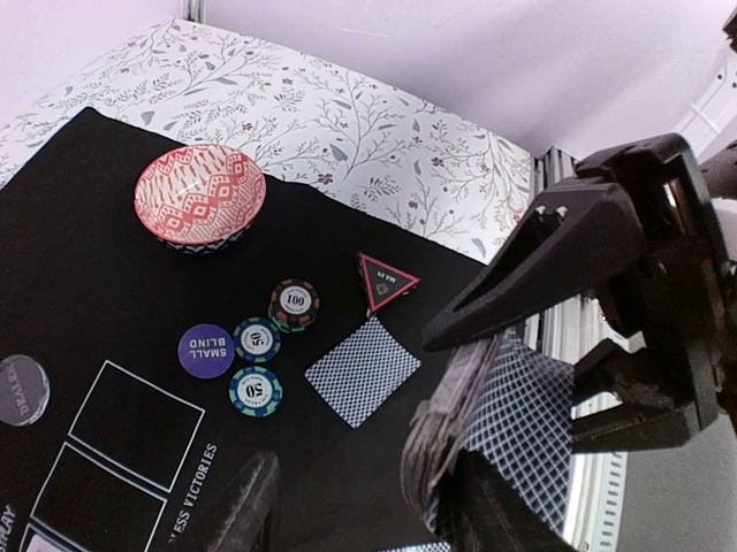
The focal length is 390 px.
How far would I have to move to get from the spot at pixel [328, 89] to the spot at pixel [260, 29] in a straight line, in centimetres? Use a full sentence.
distance from the spot at pixel [328, 89] to the spot at pixel [260, 29] is roughly 25.2 cm

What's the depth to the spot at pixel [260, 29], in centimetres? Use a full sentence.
The distance from the camera to the spot at pixel [260, 29] is 62.7 cm.

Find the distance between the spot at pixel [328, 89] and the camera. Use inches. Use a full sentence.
The spot at pixel [328, 89] appears at a camera distance of 21.2 in.

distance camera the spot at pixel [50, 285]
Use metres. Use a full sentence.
In this image, the depth of the spot at pixel [50, 285] is roughly 0.279 m.

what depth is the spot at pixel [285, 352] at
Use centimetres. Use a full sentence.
The camera is separated from the spot at pixel [285, 352] by 31.5 cm.

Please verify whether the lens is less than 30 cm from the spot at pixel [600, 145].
nope

